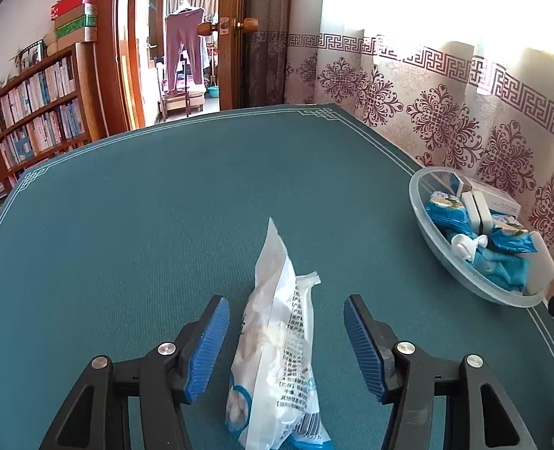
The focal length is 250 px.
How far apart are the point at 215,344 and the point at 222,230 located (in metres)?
0.150

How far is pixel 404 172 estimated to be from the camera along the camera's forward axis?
331mm

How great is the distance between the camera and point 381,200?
0.277m

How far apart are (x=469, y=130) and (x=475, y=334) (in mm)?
276

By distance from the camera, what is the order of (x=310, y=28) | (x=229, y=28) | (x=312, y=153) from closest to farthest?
(x=312, y=153), (x=229, y=28), (x=310, y=28)

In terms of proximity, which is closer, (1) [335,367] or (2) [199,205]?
(1) [335,367]

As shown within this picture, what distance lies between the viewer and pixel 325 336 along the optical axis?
160mm

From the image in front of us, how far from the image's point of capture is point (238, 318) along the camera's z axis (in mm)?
169

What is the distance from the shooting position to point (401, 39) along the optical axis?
321mm

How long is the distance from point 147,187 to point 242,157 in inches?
5.27

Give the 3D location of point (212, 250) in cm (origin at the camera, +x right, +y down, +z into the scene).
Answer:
(-5.7, 2.3, 21.4)

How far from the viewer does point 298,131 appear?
406mm

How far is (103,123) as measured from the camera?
3.567 ft

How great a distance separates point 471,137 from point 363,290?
0.285 meters

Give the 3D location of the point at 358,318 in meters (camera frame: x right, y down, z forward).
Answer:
(0.033, 0.038, 0.091)

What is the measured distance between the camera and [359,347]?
3.41 inches

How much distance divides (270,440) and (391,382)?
0.059 metres

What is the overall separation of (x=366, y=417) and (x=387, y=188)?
0.870 ft

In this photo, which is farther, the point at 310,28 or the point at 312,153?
the point at 310,28

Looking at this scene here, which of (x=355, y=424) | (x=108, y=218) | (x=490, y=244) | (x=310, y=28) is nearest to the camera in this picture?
(x=355, y=424)

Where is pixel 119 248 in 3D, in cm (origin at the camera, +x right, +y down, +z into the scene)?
(-15.6, 2.1, 20.9)

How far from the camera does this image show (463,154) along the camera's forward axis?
0.279 m

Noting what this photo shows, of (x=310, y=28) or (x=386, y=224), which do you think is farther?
(x=310, y=28)
